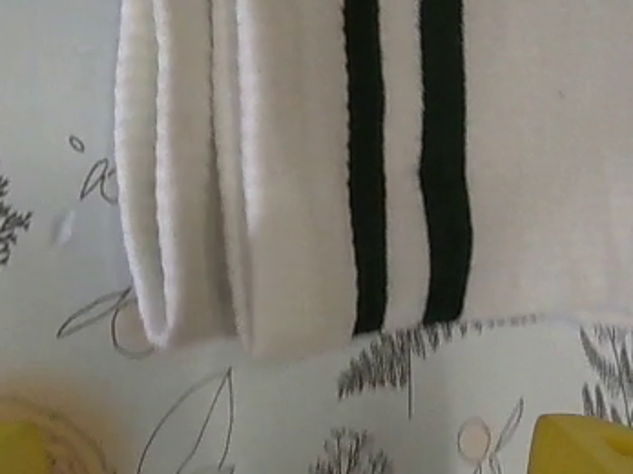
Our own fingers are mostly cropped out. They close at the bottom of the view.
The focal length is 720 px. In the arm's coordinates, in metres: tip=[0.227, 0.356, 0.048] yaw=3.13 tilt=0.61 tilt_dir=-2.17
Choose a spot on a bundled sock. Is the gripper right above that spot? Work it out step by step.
Bundled sock: at (447, 137)
Spot straight below the gripper: (214, 394)
Offset right in the picture ≈ 0.042 m
Offset up in the picture ≈ 0.046 m
Picture right, in the arm's axes = (cos(yaw), sin(yaw)) = (cos(3.13), sin(3.13)) = (-1.000, 0.012)
Picture up, in the arm's axes = (-sin(yaw), cos(yaw)) = (-0.012, -1.000)
Move = offset right * picture right + offset up * picture up = 0.042 * (-1.000, 0.012) + 0.046 * (-0.012, -1.000) = (-0.043, -0.045) m
Target = tip + move = (0.227, 0.356) + (-0.043, -0.045) = (0.184, 0.311) m
Length of the move = sqrt((-0.043)^2 + (-0.045)^2) = 0.062 m
Lined up (within 0.02 m)? 0.062 >= 0.02, so no
